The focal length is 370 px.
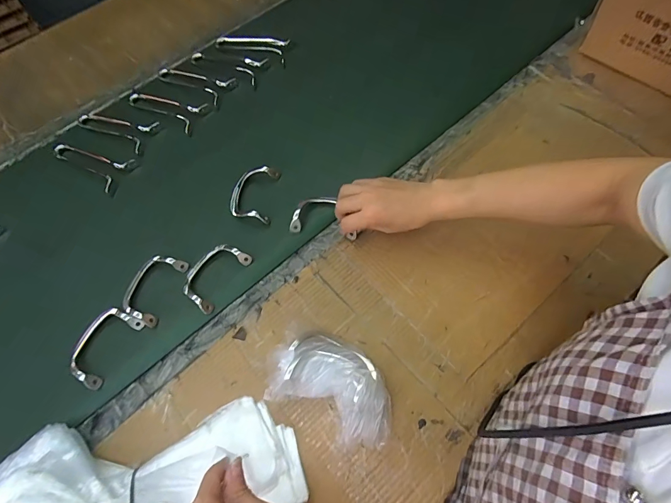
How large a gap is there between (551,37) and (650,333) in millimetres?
1139

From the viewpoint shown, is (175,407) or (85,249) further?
(85,249)

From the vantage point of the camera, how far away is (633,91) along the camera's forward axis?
24.13 inches

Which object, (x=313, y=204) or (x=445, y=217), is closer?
(x=445, y=217)

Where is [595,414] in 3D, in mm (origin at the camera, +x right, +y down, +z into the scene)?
(159, 99, 225)

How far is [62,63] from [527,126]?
0.94 meters

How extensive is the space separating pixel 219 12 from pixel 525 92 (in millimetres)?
689

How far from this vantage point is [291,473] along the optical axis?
0.41 m

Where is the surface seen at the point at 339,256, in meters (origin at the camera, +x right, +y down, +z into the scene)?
(0.006, 0.007, 0.540)

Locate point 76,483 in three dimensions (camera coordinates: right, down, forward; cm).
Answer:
(-26.8, 24.0, 38.2)

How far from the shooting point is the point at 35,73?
2.517ft

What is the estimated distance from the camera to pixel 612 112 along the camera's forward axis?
2.004ft

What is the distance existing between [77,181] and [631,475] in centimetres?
78.0

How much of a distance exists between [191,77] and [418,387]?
0.70 metres

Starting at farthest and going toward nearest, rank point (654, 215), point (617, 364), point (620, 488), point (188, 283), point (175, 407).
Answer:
1. point (188, 283)
2. point (175, 407)
3. point (654, 215)
4. point (617, 364)
5. point (620, 488)

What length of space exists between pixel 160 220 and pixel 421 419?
53.2 cm

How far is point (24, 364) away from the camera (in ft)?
1.83

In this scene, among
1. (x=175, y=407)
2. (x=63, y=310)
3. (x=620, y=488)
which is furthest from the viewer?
(x=63, y=310)

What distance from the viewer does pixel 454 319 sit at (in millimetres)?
488

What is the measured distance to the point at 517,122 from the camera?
2.044 ft

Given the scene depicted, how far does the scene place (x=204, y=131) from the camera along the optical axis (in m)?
0.68

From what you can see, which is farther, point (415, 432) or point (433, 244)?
point (433, 244)

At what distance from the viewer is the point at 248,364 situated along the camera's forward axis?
0.48 m
